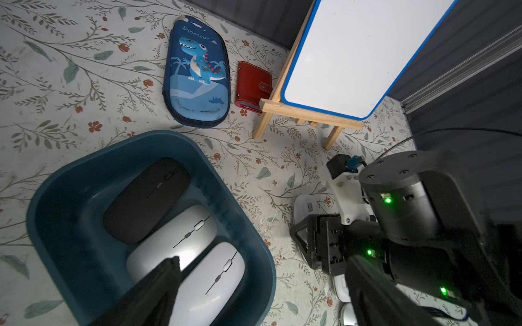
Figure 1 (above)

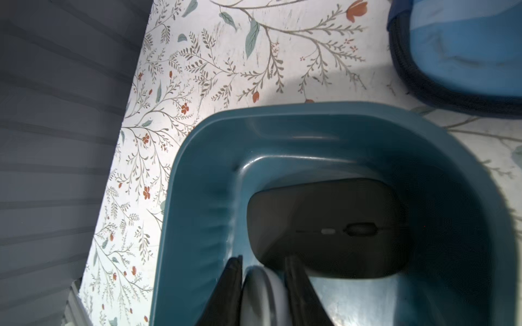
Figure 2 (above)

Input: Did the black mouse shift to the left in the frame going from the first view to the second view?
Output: no
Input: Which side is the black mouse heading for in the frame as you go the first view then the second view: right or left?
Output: right
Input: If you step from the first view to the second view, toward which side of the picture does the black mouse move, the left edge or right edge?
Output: right edge
